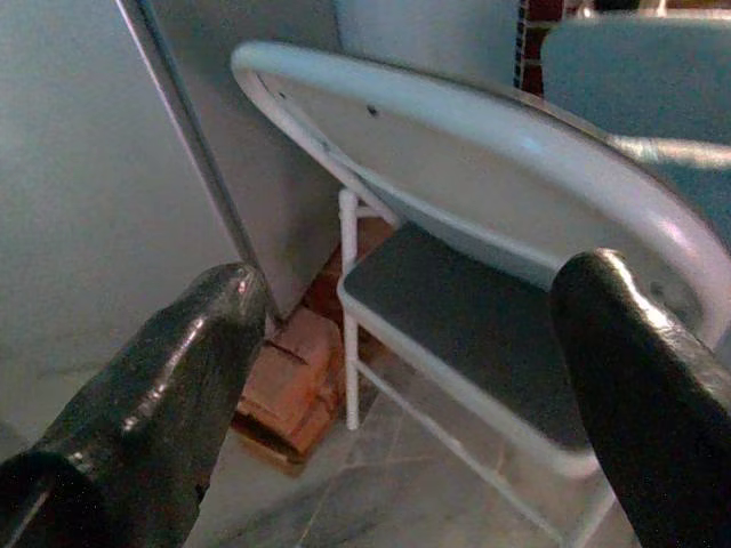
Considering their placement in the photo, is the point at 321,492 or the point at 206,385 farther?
the point at 321,492

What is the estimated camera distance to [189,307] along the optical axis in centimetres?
7.7

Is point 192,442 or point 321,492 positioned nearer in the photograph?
point 192,442

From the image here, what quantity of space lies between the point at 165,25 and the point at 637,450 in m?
0.550

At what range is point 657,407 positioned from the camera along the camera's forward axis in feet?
0.216

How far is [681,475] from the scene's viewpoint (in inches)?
2.47

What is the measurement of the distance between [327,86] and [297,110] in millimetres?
125

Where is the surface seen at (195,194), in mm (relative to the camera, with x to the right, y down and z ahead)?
(-209, -94, 575)

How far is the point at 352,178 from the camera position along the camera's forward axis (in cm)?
53.4

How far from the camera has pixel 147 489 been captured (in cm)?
6.0

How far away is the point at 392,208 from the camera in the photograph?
58.3cm

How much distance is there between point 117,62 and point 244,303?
47.6 cm

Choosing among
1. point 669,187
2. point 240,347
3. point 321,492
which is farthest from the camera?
point 321,492

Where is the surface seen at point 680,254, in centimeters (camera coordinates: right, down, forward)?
(13.8, -0.7, 20.0)

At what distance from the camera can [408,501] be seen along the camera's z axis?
0.818 m

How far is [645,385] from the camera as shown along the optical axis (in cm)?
6.8

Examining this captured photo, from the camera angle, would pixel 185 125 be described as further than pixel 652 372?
Yes

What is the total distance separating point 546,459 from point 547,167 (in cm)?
32.1

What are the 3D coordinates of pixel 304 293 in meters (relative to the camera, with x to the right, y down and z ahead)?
(-0.109, 0.044, 0.853)

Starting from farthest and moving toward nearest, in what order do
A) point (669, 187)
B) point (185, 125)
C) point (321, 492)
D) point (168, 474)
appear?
point (321, 492)
point (185, 125)
point (669, 187)
point (168, 474)

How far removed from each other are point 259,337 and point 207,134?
1.679 feet

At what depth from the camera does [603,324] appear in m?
0.080
